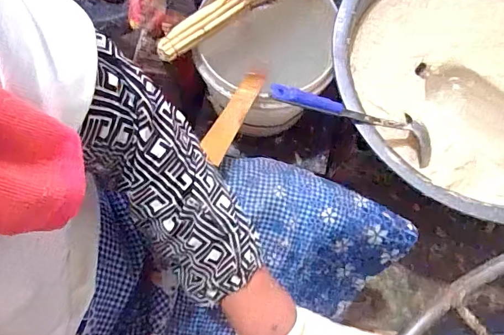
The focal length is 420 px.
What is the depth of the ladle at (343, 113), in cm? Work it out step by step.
Endpoints: (272, 84), (430, 156)
Actual size ≈ 26.3 cm
Size in the image = √((430 - 272)² + (156 - 84)²) = 174 px
Distance from the camera = focal length × actual size / size in the image = 420 × 26.3 / 174 = 63.5 cm
